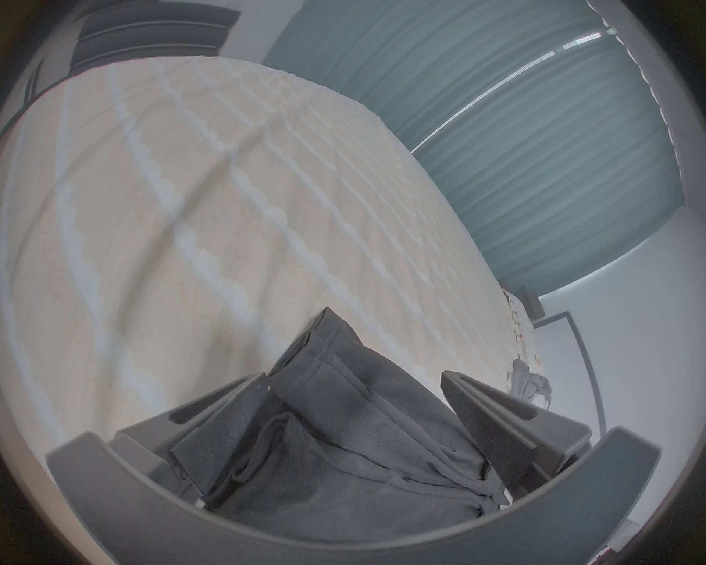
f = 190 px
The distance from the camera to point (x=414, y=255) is 12.4 in.
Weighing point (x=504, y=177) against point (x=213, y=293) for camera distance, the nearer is point (x=213, y=293).
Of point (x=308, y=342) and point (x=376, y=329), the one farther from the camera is point (x=376, y=329).
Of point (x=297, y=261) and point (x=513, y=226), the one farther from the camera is point (x=513, y=226).
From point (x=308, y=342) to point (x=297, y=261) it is 2.9 in.
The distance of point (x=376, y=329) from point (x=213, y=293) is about 5.7 in.
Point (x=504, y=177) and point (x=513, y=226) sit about 15.2 in from each other.
